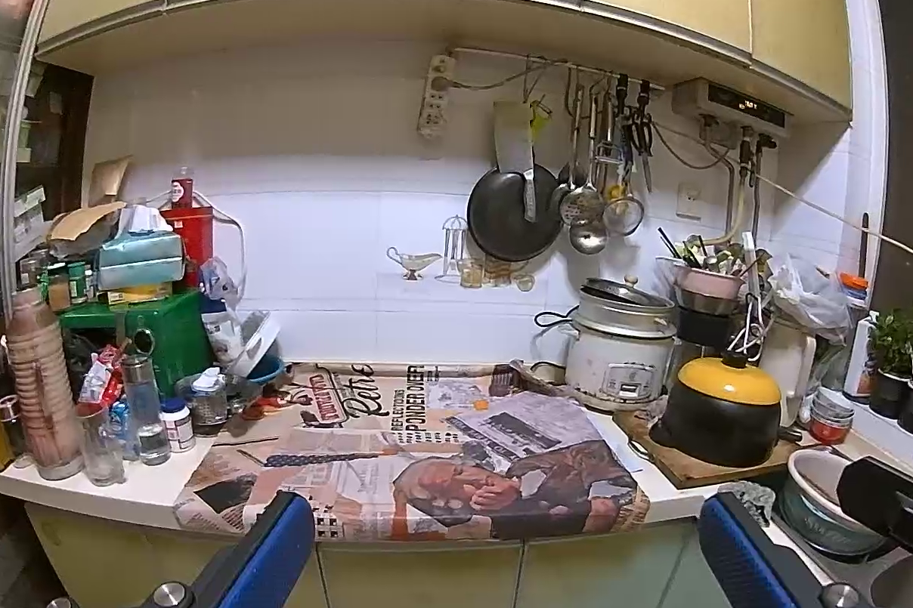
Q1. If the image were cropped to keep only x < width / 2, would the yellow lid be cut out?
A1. Yes.

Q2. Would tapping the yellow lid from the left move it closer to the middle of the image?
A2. No.

